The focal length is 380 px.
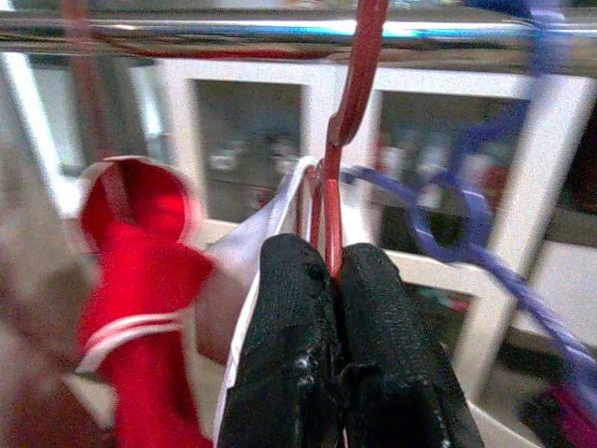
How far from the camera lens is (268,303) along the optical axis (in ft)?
0.226

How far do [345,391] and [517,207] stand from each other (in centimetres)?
70.0

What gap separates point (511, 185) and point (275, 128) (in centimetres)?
50.2

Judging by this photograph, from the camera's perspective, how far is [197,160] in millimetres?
810

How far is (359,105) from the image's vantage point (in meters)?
0.086

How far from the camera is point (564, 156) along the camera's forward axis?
593mm

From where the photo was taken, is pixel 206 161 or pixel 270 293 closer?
pixel 270 293

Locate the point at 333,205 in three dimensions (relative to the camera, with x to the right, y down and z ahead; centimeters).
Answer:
(0.9, -0.4, 10.6)

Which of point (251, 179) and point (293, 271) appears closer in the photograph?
point (293, 271)

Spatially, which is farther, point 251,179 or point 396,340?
point 251,179

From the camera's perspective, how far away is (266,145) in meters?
0.885

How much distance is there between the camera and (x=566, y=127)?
0.568m

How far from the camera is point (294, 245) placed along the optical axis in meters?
0.086

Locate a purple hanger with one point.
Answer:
(449, 210)

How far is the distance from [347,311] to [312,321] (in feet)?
0.037

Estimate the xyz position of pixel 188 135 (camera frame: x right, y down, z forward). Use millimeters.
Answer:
(-237, -181, 787)

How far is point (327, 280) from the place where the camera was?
0.076 metres
